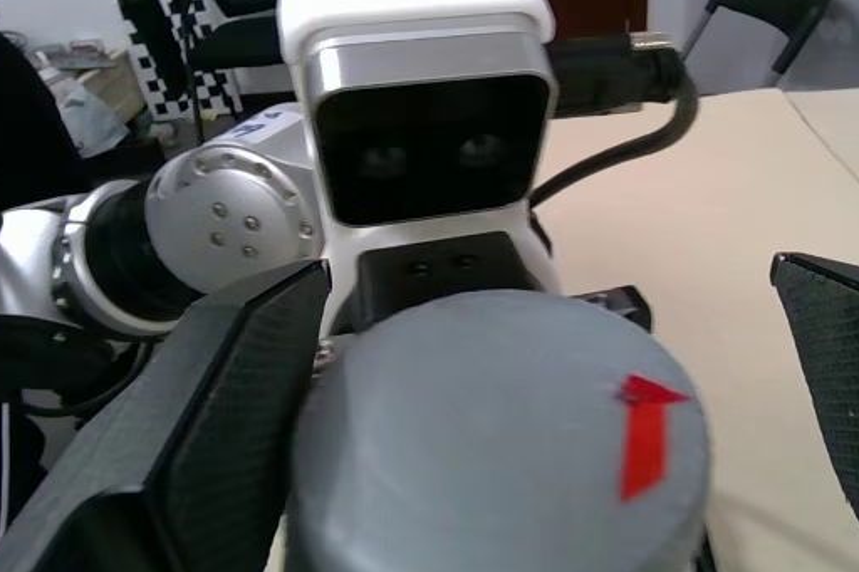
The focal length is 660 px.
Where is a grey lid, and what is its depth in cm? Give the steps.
Pixel: (458, 453)
Edges: (294, 461), (707, 461)
Size in the image = 707 - 294 = 413 px
Real size ≈ 4.8 cm
Depth = focal length * real size / size in the image = 660 * 4.8 / 413 = 7.7 cm
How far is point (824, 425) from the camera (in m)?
0.087
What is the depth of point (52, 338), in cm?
26.0
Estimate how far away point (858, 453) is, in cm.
7.9
